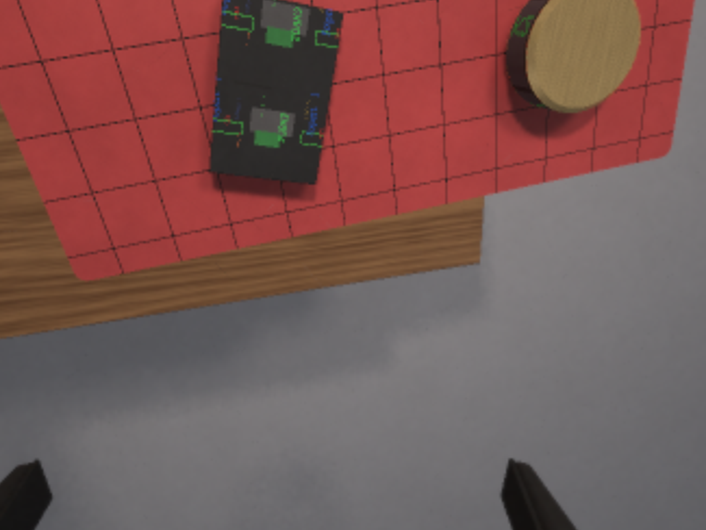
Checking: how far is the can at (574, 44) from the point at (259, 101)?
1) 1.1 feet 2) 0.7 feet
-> 2)
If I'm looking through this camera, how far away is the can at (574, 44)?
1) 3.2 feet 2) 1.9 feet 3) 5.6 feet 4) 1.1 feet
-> 4)
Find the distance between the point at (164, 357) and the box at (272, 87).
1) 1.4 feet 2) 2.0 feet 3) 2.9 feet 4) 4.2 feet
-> 4)
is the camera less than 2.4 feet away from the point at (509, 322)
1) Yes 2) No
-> 2)
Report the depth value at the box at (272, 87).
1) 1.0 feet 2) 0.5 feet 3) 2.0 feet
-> 1)
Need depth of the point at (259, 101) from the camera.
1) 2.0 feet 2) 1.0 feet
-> 2)
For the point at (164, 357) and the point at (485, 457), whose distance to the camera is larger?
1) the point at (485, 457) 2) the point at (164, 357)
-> 1)
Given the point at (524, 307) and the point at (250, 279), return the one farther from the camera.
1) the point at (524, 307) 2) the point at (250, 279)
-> 1)
